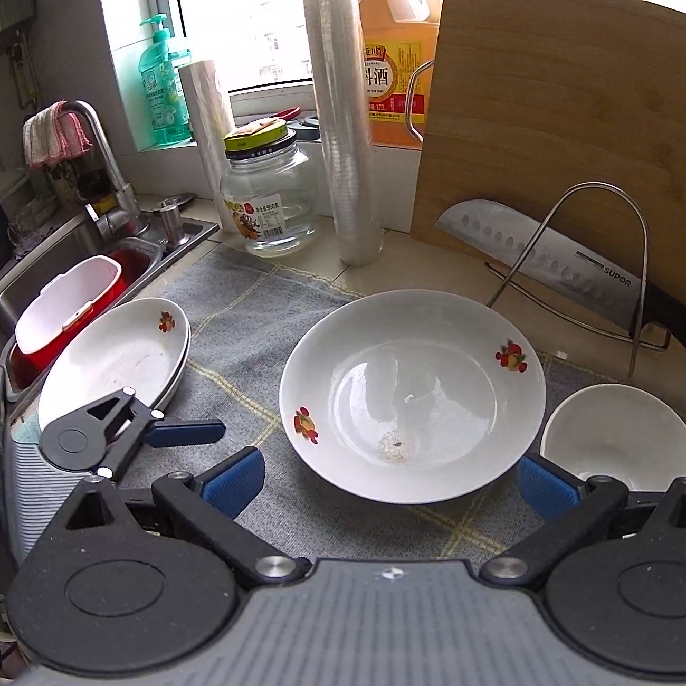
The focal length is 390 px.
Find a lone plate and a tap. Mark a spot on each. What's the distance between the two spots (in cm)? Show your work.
Lone plate: pixel (412, 401), depth ≈ 28.2 cm
Tap: pixel (115, 177), depth ≈ 48.2 cm
Difference across the image ≈ 58.4 cm
Depth difference = 48.2 - 28.2 = 20.0 cm
Total distance = sqrt(difference across the image^2 + depth difference^2) = sqrt(58.4^2 + 20.0^2) = 61.7 cm
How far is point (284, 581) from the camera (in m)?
0.054
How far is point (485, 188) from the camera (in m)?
0.281
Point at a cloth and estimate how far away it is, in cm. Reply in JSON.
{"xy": [237, 338], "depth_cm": 34.7}
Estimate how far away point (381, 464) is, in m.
0.249
